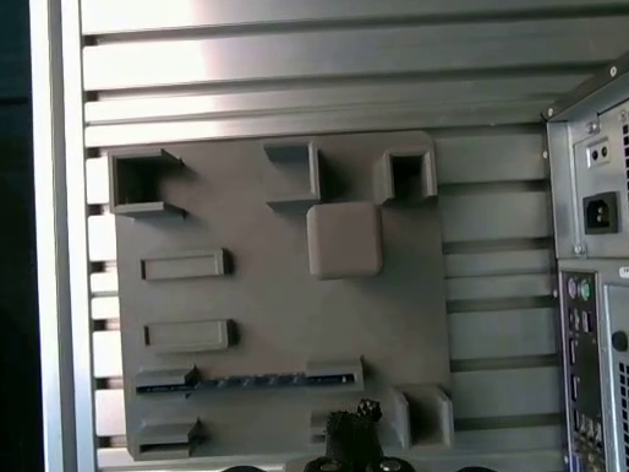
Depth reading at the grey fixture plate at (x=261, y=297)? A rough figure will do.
32 cm.
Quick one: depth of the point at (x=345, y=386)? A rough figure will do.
29 cm.
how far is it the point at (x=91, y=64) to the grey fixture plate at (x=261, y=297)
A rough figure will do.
20 cm.
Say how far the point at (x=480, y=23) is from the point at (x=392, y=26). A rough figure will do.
6 cm.
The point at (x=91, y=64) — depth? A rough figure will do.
34 cm.
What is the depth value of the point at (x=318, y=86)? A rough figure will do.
33 cm.
